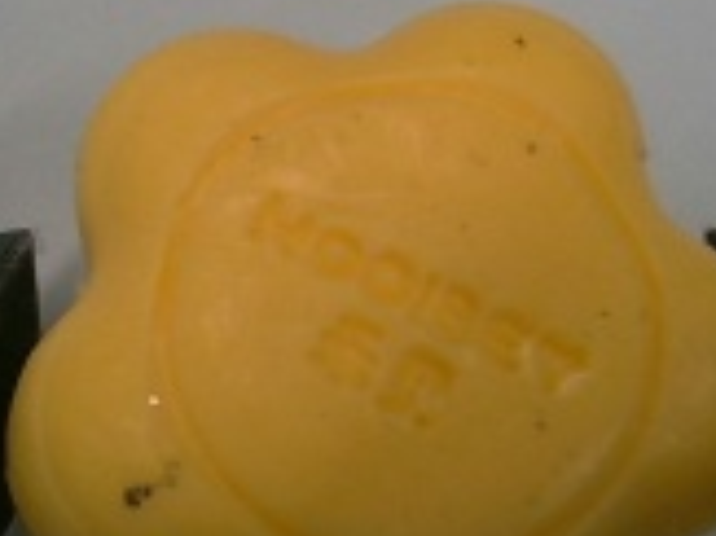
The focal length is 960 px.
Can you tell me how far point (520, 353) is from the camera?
74mm

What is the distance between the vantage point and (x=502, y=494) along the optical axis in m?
0.07

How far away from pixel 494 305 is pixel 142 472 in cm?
2.9

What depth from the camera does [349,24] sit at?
0.389 feet

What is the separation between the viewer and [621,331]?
0.08m

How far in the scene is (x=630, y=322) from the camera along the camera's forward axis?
7.6 cm

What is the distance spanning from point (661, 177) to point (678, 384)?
4.9cm

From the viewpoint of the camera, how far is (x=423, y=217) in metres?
0.08

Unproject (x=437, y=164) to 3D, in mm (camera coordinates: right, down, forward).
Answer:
(6, -8, 77)

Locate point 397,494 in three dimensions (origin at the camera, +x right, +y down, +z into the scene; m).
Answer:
(0.003, 0.016, 0.071)

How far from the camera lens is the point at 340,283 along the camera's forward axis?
74mm

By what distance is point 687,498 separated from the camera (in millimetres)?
71

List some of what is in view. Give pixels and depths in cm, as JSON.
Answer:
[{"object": "yellow flower-shaped soap", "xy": [401, 388], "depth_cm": 7.2}]
